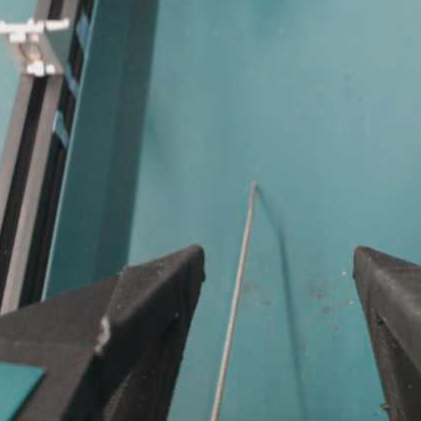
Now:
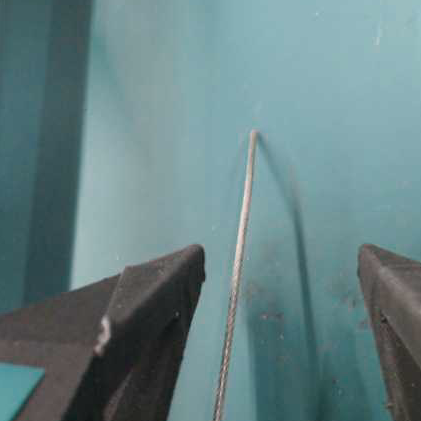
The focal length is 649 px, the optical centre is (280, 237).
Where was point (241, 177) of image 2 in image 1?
[245, 215]
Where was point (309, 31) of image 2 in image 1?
[293, 120]
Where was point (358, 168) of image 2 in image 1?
[325, 210]
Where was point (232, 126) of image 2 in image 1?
[239, 181]
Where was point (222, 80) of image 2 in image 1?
[233, 151]
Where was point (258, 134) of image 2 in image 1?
[257, 186]
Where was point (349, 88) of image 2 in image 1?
[320, 158]
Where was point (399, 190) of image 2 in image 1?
[353, 225]
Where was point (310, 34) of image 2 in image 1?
[294, 122]
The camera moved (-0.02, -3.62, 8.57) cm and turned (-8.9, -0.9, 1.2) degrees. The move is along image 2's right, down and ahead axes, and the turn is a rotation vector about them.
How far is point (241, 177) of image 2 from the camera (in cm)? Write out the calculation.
Same point in image 1: (245, 215)
Lens distortion: small
Without the rotation = (245, 215) rotated by (8.9, 0.9, -1.2) degrees = (253, 113)
Shift in y = 113 - 177 = -64 px
Pixels from centre = 113 - 237 = -124 px
Depth = (focal length * move down - pixels from centre * move ahead) / shift = (649 * (-3.62) - (-124) * 8.57) / (-64) = (-2349.38 - (-1062.68)) / (-64) = -1286.7 / (-64) = 20.1 cm
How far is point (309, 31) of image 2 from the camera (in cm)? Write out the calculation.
Same point in image 1: (293, 120)
Lens distortion: small
Without the rotation = (293, 120) rotated by (8.9, 0.9, -1.2) degrees = (300, 12)
Shift in y = 12 - 31 = -19 px
Pixels from centre = 12 - 237 = -225 px
Depth = (focal length * move down - pixels from centre * move ahead) / shift = (649 * (-3.62) - (-225) * 8.57) / (-19) = (-2349.38 - (-1928.25)) / (-19) = -421.13 / (-19) = 22.2 cm
